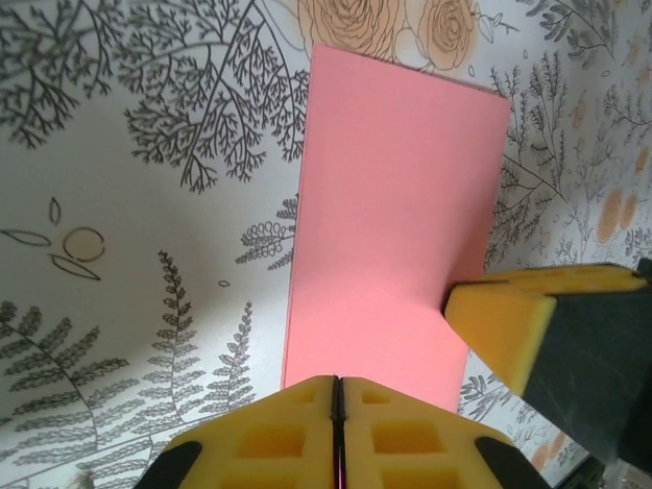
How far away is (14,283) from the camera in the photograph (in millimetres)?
78

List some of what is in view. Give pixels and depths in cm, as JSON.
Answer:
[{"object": "paper", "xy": [394, 215], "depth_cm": 13.9}]

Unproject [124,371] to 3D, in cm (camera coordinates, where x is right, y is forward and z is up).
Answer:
(-4.7, 9.5, -3.0)

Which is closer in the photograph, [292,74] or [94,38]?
[94,38]

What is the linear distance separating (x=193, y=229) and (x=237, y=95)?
0.109 feet

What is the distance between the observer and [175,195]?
0.303 feet

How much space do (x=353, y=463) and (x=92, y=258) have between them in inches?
2.59

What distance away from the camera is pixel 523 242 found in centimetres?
20.6

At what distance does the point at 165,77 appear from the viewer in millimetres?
85

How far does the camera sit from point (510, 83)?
0.538 feet

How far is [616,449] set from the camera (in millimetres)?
126

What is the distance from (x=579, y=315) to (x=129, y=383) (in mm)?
129

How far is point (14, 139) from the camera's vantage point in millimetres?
72

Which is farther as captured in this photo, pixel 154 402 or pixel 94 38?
pixel 154 402

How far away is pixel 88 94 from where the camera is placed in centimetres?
7.7

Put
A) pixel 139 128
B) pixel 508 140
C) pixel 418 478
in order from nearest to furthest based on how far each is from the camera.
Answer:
pixel 418 478, pixel 139 128, pixel 508 140

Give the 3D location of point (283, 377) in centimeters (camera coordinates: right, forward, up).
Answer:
(-1.3, 12.7, -4.2)
